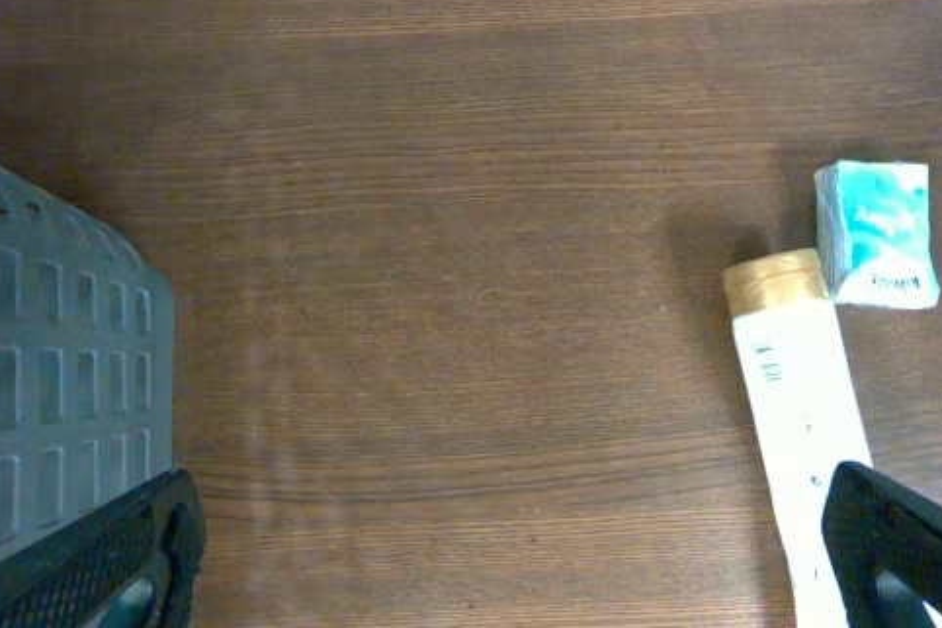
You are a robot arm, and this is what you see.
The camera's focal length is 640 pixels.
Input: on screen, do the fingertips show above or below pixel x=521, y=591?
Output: above
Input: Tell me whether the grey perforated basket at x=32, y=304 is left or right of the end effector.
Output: left
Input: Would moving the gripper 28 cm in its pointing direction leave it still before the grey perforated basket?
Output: no
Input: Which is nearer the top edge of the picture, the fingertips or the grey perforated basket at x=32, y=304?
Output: the grey perforated basket at x=32, y=304
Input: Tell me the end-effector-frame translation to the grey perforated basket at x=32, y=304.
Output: left: 17.2 cm / down: 3.4 cm / forward: 12.4 cm
